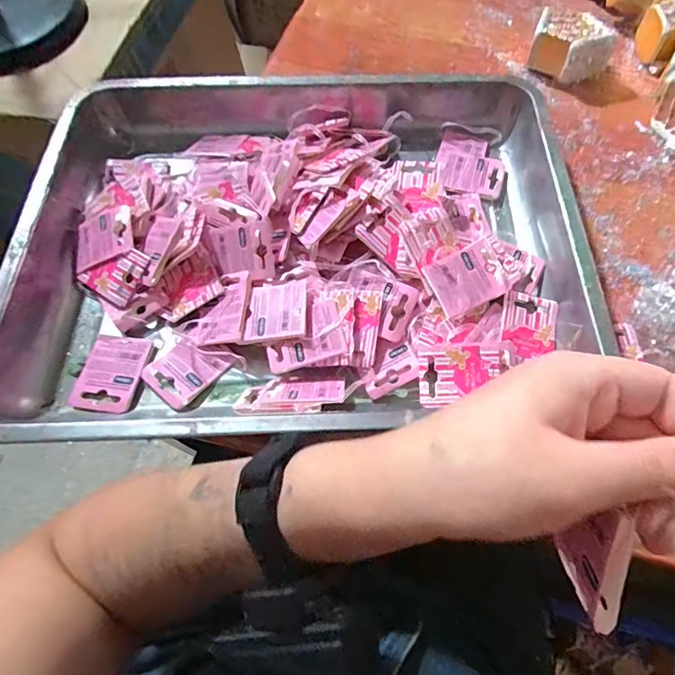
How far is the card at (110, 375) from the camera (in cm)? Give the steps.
Endpoints: (125, 337), (95, 412)
Actual size ≈ 6.1 cm
Apparent size = √((125 - 95)² + (412 - 337)²) = 81 px
Focal length ≈ 450 px
Depth = focal length · actual size / apparent size = 450 · 6.1 / 81 = 33.9 cm
